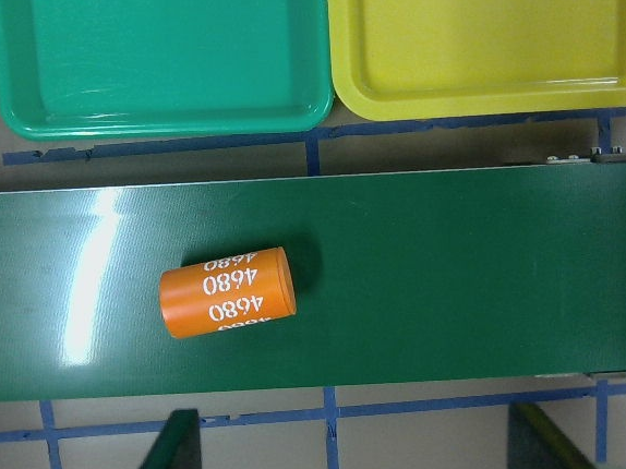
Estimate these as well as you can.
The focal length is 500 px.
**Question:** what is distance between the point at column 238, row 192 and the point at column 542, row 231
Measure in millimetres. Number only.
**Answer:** 211

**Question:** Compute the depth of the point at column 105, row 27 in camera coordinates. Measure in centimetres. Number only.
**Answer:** 39.1

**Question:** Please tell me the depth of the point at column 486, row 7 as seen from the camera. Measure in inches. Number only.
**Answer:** 15.3

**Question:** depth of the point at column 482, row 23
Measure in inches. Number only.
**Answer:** 15.4

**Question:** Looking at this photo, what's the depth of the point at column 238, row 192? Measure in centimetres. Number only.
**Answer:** 34.4

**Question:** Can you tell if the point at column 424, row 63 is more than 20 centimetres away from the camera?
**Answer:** Yes.

